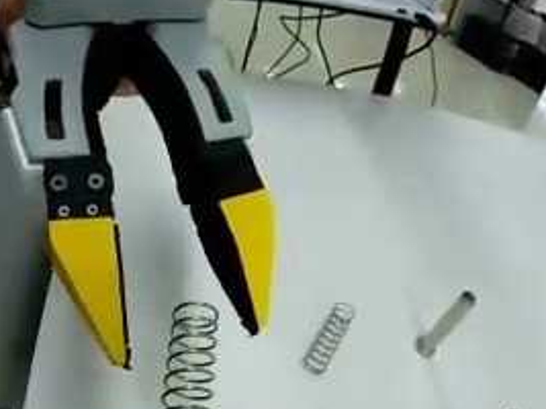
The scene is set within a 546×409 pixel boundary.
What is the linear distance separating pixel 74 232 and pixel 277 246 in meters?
0.210

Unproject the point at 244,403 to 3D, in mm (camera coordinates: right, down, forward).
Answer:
(-12, 110, 223)

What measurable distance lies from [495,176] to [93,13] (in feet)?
1.711

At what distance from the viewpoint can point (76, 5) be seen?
0.446 ft

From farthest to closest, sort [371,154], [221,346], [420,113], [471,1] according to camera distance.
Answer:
1. [471,1]
2. [420,113]
3. [371,154]
4. [221,346]

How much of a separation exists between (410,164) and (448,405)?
0.280 meters

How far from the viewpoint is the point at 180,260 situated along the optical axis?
0.289m

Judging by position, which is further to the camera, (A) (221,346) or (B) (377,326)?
(B) (377,326)

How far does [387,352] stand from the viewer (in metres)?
0.274

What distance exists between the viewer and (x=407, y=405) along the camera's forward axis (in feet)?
0.810

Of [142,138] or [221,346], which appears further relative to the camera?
[142,138]

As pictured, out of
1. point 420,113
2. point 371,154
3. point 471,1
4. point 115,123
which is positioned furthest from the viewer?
point 471,1

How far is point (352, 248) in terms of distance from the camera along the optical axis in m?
0.342

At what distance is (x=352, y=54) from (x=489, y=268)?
3010mm

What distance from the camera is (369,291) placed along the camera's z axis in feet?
1.021

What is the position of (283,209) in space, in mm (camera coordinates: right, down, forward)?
(9, 4, 355)

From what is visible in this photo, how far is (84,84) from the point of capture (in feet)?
0.480

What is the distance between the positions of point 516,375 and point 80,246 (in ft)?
1.070

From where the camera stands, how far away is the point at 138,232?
0.299m

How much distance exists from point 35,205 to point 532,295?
438mm

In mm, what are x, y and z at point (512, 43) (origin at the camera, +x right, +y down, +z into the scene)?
(2711, -1765, 4025)

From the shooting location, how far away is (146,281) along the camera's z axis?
26.9cm

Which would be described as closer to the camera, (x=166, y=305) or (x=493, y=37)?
(x=166, y=305)
